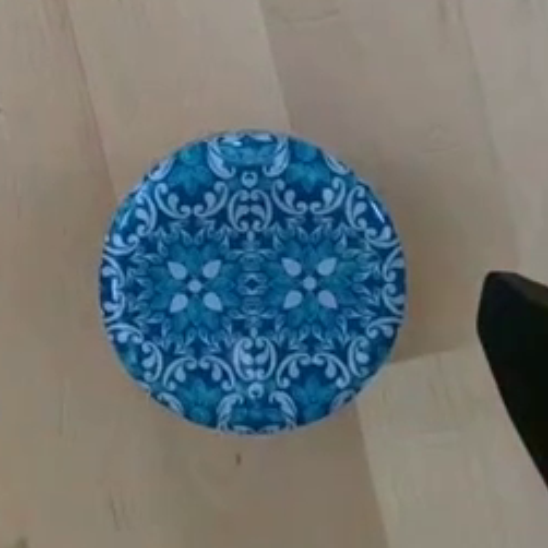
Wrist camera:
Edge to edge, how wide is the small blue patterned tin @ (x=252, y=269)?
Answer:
5.8 centimetres
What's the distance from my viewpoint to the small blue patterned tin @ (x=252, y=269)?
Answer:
14.0 centimetres
